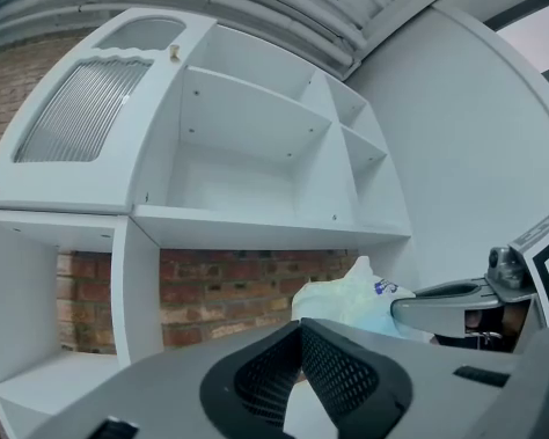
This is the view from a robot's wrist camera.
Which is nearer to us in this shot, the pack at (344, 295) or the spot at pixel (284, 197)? pack at (344, 295)
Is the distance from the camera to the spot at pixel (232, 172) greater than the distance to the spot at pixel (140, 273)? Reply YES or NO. YES
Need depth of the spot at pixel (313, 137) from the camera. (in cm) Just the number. 49.5
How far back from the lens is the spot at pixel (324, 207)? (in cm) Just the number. 44.6
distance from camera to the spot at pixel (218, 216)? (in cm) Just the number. 23.7
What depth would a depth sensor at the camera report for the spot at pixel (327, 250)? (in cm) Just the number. 69.4
